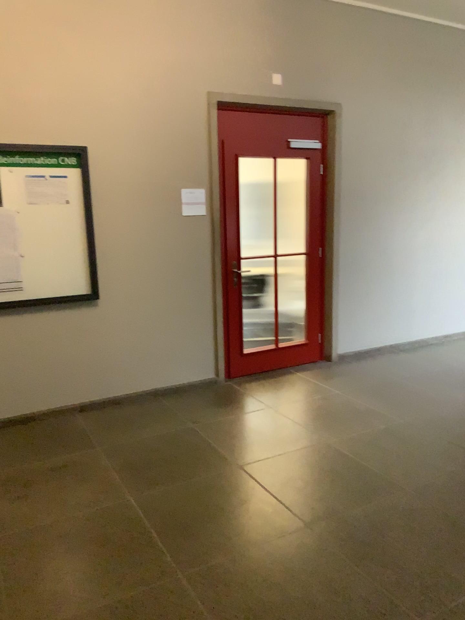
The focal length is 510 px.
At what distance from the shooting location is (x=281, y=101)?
4492 millimetres

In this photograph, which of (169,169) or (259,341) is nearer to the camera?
(169,169)

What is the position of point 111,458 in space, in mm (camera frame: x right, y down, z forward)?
(-752, 969, 3215)

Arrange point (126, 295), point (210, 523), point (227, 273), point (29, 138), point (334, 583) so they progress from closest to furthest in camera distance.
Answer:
1. point (334, 583)
2. point (210, 523)
3. point (29, 138)
4. point (126, 295)
5. point (227, 273)

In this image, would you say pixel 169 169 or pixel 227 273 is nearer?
pixel 169 169

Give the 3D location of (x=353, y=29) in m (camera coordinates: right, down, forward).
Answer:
(1.13, -2.53, 4.73)

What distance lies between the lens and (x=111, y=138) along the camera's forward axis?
152 inches

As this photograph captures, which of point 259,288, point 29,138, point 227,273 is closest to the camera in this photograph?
point 29,138

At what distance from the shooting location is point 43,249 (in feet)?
12.2

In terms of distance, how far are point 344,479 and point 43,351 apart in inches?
91.6

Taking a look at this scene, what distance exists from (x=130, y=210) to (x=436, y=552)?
3.03m

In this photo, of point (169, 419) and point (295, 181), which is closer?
point (169, 419)

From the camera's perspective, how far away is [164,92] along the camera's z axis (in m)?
3.99

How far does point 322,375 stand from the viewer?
15.6 feet

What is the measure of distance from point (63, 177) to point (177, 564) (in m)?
2.72

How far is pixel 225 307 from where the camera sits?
4527mm

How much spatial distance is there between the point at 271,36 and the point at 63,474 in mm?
3802

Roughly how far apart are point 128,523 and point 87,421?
1.38 m

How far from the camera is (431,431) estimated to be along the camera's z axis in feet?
11.5

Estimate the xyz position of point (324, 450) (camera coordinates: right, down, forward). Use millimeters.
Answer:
(592, 937, 3262)

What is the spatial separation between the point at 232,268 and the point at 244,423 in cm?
142

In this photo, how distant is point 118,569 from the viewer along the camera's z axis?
2221mm

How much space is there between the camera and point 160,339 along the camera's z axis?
4277 mm
